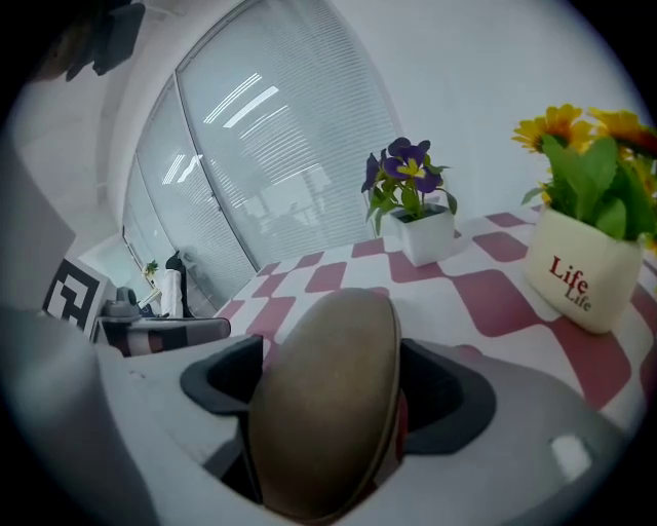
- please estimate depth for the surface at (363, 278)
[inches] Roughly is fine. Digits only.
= 8
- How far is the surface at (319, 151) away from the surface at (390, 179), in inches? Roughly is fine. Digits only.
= 25
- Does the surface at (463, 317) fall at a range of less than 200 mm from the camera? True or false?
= true
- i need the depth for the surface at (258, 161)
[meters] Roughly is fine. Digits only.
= 0.69
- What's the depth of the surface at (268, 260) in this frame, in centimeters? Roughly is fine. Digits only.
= 103
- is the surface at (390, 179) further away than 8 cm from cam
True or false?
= true
